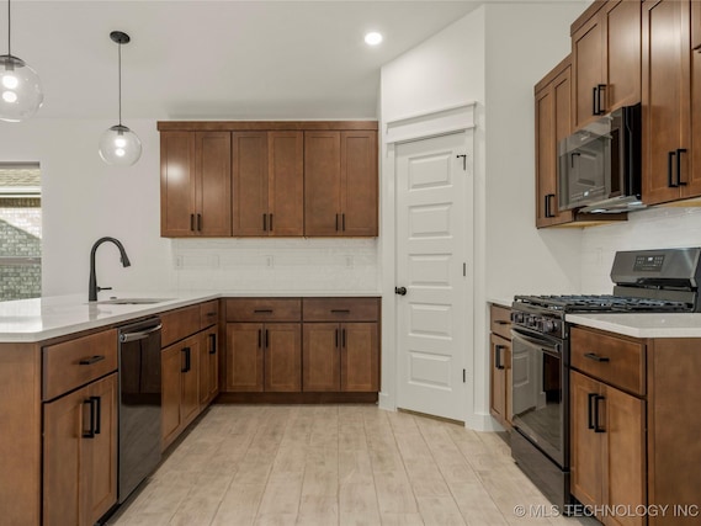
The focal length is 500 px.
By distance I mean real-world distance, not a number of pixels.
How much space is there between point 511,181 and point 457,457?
6.07 ft

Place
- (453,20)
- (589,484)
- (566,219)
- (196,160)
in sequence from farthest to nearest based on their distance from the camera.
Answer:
(196,160) → (453,20) → (566,219) → (589,484)

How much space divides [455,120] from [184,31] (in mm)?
2116

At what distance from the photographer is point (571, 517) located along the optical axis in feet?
7.30

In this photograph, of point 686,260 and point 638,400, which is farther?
point 686,260

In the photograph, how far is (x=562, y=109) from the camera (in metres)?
3.07

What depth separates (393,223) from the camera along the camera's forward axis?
3.93 metres

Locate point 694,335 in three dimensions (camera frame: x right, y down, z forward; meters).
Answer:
(1.17, 0.25, 1.71)

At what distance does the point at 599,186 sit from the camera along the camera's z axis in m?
2.49

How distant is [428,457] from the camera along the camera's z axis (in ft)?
9.64

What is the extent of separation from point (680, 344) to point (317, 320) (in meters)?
2.83

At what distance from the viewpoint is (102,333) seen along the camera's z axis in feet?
6.67

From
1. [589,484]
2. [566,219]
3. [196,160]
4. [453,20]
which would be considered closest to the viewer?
[589,484]

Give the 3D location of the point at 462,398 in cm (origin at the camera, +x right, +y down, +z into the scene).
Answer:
(79, 96, 353)

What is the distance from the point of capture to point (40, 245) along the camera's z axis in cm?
510

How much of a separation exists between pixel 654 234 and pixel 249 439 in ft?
8.90

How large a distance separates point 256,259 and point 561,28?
323 centimetres

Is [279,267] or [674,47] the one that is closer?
[674,47]

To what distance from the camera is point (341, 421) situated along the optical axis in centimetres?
366

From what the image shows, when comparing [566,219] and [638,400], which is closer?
[638,400]

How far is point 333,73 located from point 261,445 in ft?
9.88

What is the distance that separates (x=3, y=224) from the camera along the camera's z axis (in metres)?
5.11

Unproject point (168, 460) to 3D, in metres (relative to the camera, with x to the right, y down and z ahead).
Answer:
(-1.06, 1.15, 2.89)
